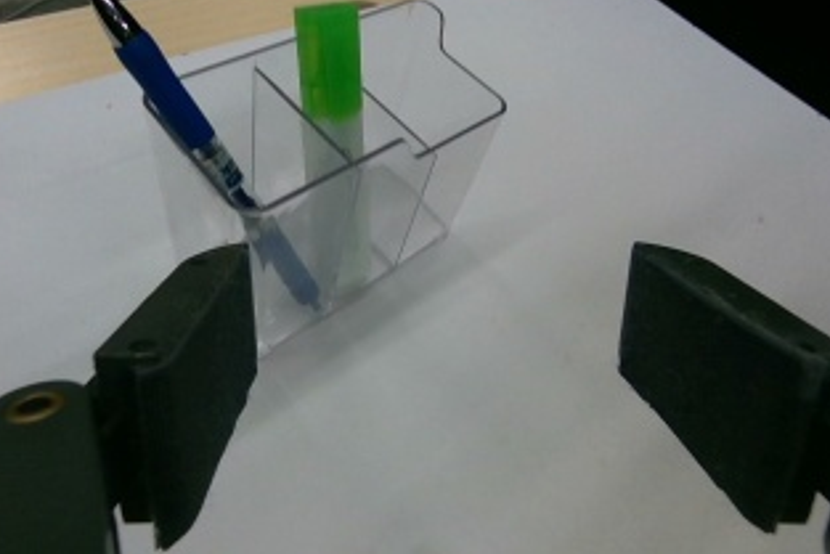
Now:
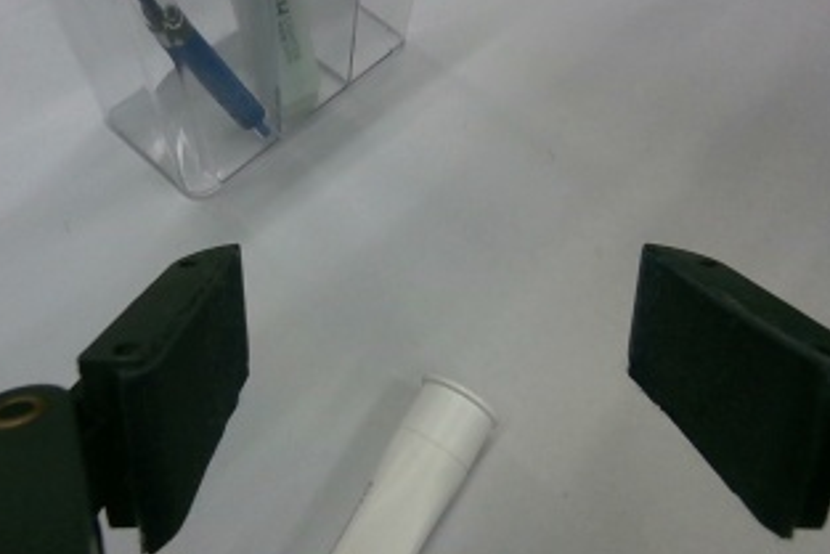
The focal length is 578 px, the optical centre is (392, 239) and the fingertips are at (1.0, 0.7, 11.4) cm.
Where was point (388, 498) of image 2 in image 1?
out of view
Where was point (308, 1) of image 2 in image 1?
[373, 187]
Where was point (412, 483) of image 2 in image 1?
out of view
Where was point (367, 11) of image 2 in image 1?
[424, 206]
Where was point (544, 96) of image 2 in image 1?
[567, 300]
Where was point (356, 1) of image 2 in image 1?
[419, 197]
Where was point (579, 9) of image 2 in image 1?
[606, 218]
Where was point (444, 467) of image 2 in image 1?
out of view
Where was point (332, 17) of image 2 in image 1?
[390, 201]
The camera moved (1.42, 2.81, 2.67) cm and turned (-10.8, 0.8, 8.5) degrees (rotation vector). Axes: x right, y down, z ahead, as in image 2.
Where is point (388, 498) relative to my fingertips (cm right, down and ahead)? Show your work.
Match in image 1: out of view, so can't triangulate
Estimated depth ≈ 15.6 cm
Right of the camera = (x - centre x) * depth / focal length = (388 - 392) * 15.6 / 578 = -0.1 cm
Down from the camera = (y - centre y) * depth / focal length = (498 - 239) * 15.6 / 578 = 7.0 cm
From the fingertips = (right, down, depth) - fingertips = (-0.1, 7.0, 15.6) - (1.0, 0.7, 11.4) = (-1.1, 6.3, 4.2) cm
Would closing now pinch that exact spot? no
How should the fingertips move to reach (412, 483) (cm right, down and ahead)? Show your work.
Match in image 1: out of view, so can't triangulate
Estimated depth ≈ 15.8 cm
Right of the camera = (x - centre x) * depth / focal length = (412 - 392) * 15.8 / 578 = 0.5 cm
Down from the camera = (y - centre y) * depth / focal length = (483 - 239) * 15.8 / 578 = 6.7 cm
From the fingertips = (right, down, depth) - fingertips = (0.5, 6.7, 15.8) - (1.0, 0.7, 11.4) = (-0.5, 6.0, 4.4) cm
Would closing now pinch that exact spot? no
